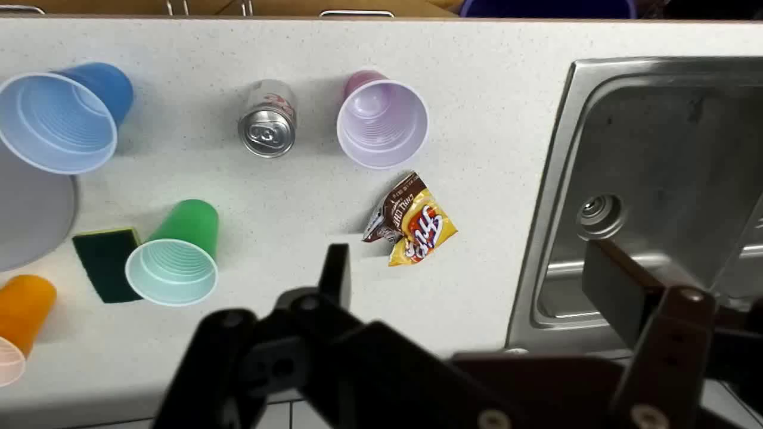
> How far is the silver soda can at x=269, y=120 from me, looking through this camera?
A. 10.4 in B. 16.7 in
B
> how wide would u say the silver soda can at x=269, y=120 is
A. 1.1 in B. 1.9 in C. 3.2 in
B
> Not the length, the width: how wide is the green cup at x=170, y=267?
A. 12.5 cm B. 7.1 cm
A
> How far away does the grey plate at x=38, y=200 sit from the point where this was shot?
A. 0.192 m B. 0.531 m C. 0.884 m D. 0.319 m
B
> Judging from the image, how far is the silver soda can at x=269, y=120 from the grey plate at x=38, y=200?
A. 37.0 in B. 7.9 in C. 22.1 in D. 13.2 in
D
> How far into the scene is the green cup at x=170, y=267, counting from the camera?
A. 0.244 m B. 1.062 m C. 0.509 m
C
